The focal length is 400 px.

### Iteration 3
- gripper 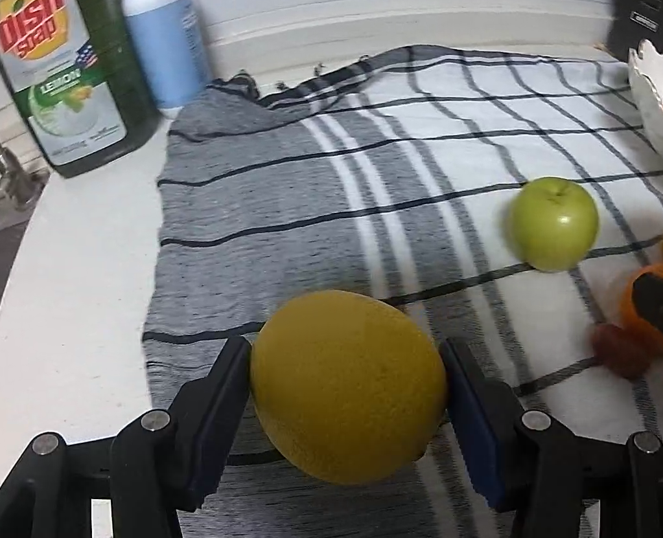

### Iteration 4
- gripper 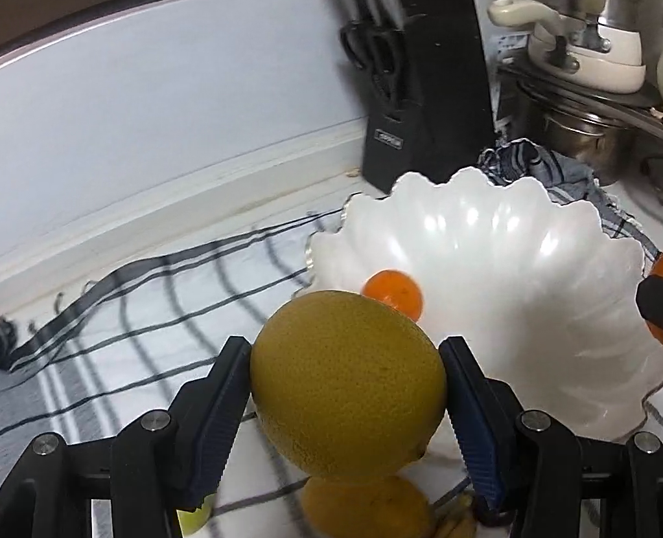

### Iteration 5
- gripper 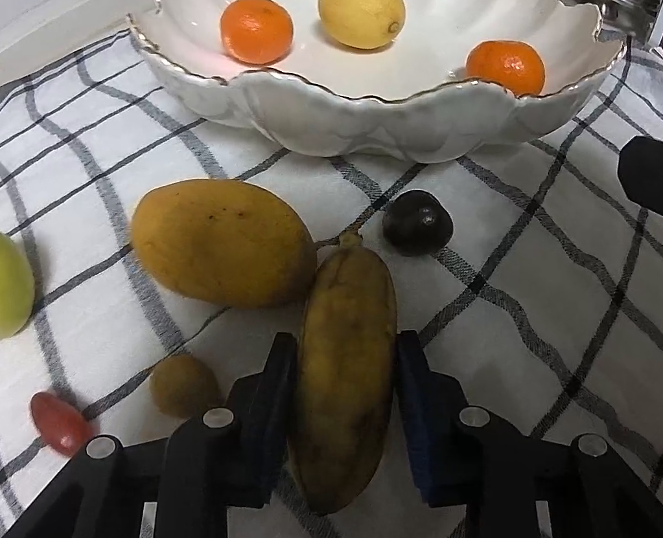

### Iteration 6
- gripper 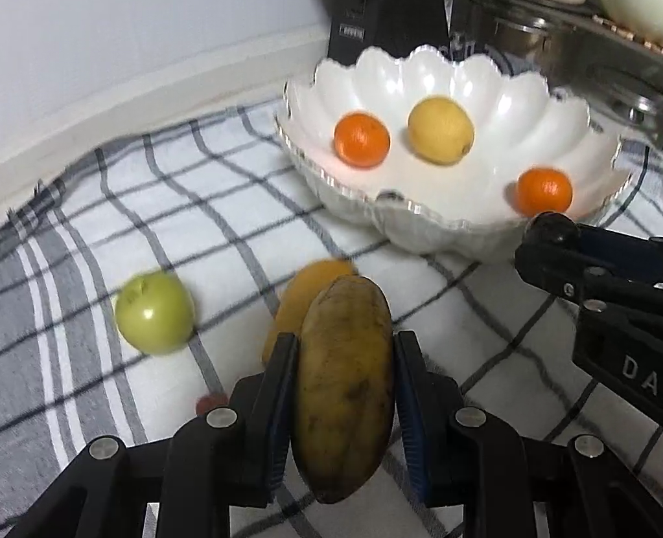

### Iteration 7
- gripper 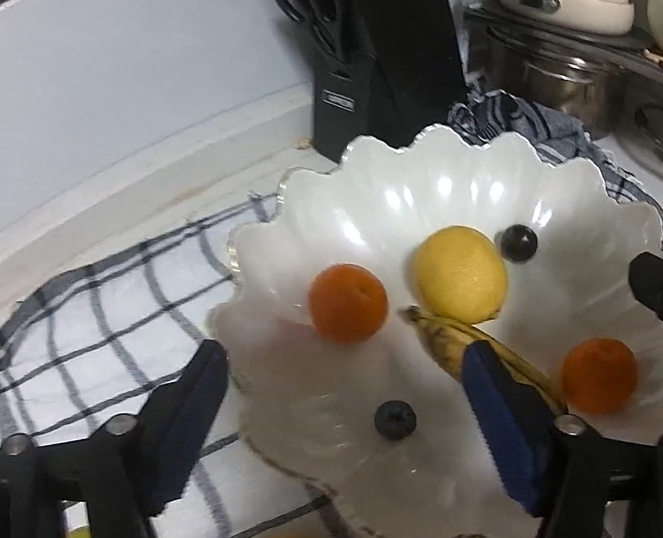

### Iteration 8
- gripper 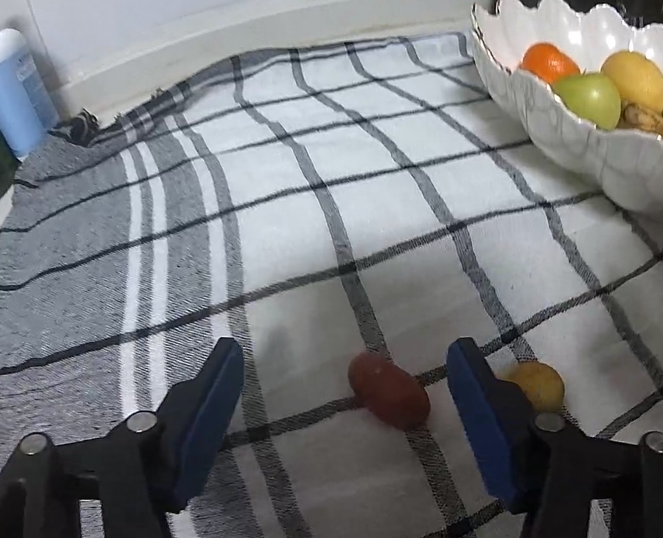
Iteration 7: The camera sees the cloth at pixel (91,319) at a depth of 28.4 centimeters.
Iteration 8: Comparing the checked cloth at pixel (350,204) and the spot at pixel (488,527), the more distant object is the checked cloth at pixel (350,204).
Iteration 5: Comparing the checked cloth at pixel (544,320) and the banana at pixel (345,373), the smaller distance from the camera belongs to the banana.
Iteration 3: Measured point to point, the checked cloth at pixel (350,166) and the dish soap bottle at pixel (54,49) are 24.4 centimeters apart.
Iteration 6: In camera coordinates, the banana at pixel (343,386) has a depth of 9.4 centimeters.
